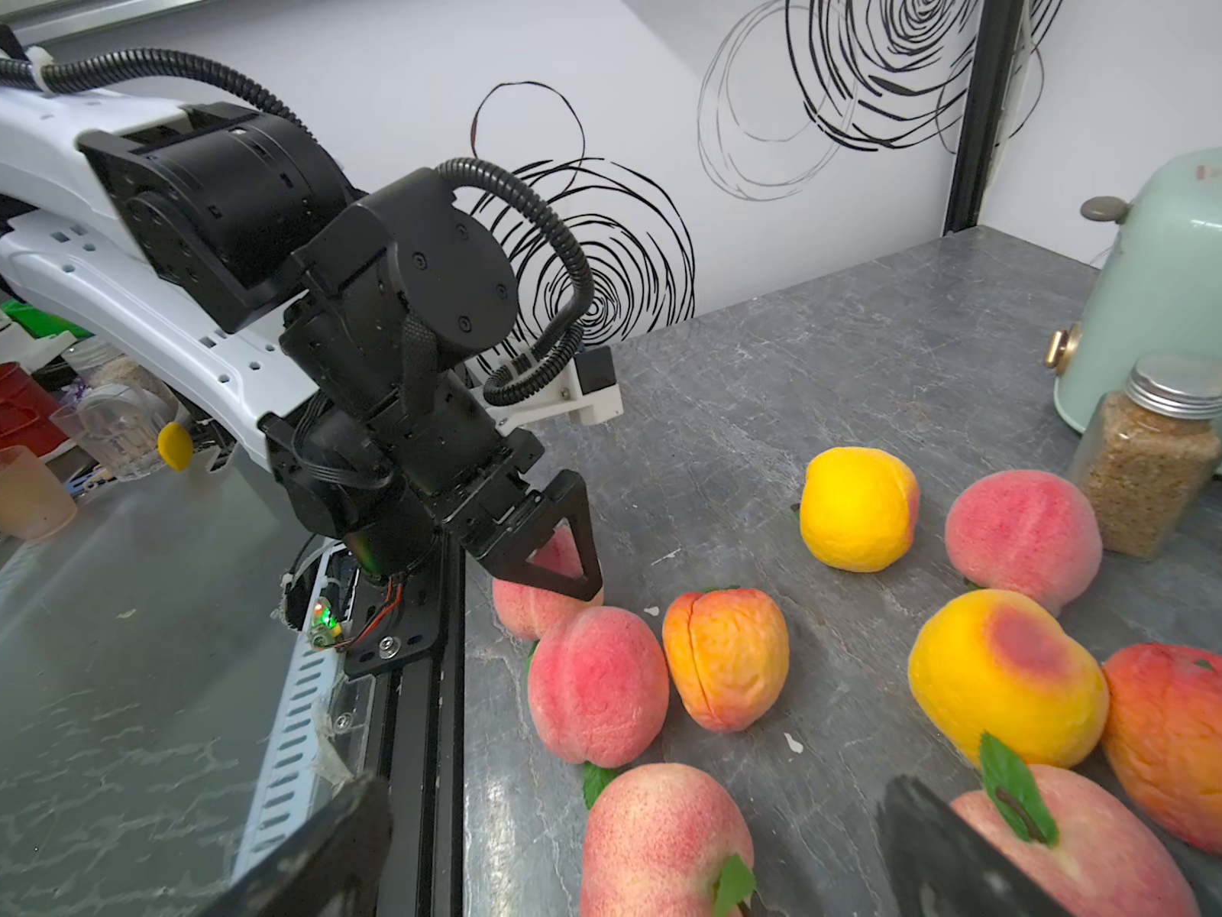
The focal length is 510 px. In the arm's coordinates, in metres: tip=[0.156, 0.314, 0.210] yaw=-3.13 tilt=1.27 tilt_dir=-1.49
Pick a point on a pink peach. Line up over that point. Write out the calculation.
Pink peach: pixel (596, 676)
Where the gripper would land: (712, 887)
Gap right in the picture ≈ -0.050 m
Gap up in the picture ≈ 0.079 m
Picture right, in the arm's axes = (cos(yaw), sin(yaw)) = (cos(-3.13), sin(-3.13)) = (-1.000, -0.012)
Picture up, in the arm's axes = (-sin(yaw), cos(yaw)) = (0.012, -1.000)
Move = gap right × picture right + gap up × picture up = -0.050 × (-1.000, -0.012) + 0.079 × (0.012, -1.000) = (0.051, -0.078) m
Goal = tip + move = (0.156, 0.314) + (0.051, -0.078) = (0.207, 0.236) m
Length of the move = √(0.051² + (-0.078)²) = 0.093 m
Lined up before moving (within 0.02 m)? 0.093 ≥ 0.02, so no
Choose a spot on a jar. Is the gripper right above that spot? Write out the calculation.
Jar: pixel (1151, 450)
Where the gripper would land: (712, 887)
Gap right in the picture ≈ 0.255 m
Gap up in the picture ≈ 0.171 m
Picture right, in the arm's axes = (cos(yaw), sin(yaw)) = (cos(-3.13), sin(-3.13)) = (-1.000, -0.012)
Picture up, in the arm's axes = (-sin(yaw), cos(yaw)) = (0.012, -1.000)
Move = gap right × picture right + gap up × picture up = 0.255 × (-1.000, -0.012) + 0.171 × (0.012, -1.000) = (-0.253, -0.174) m
Goal = tip + move = (0.156, 0.314) + (-0.253, -0.174) = (-0.097, 0.140) m
Length of the move = √((-0.253)² + (-0.174)²) = 0.307 m
Lined up (within 0.02 m)? 0.307 ≥ 0.02, so no
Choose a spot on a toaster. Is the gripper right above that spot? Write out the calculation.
Toaster: pixel (1181, 297)
Where the gripper would land: (712, 887)
Gap right in the picture ≈ 0.305 m
Gap up in the picture ≈ 0.247 m
Picture right, in the arm's axes = (cos(yaw), sin(yaw)) = (cos(-3.13), sin(-3.13)) = (-1.000, -0.012)
Picture up, in the arm's axes = (-sin(yaw), cos(yaw)) = (0.012, -1.000)
Move = gap right × picture right + gap up × picture up = 0.305 × (-1.000, -0.012) + 0.247 × (0.012, -1.000) = (-0.302, -0.251) m
Goal = tip + move = (0.156, 0.314) + (-0.302, -0.251) = (-0.146, 0.063) m
Length of the move = √((-0.302)² + (-0.251)²) = 0.393 m
Lined up (within 0.02 m)? 0.393 ≥ 0.02, so no
